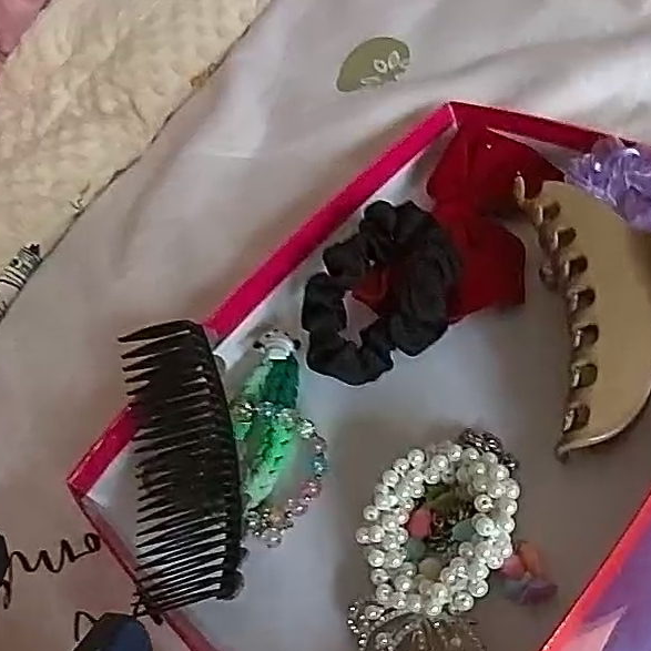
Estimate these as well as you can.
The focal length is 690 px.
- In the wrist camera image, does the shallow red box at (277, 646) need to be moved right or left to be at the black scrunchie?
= right
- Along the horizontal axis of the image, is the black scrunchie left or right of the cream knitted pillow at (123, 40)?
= right
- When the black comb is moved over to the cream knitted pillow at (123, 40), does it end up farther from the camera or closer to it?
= farther
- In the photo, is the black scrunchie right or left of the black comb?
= right
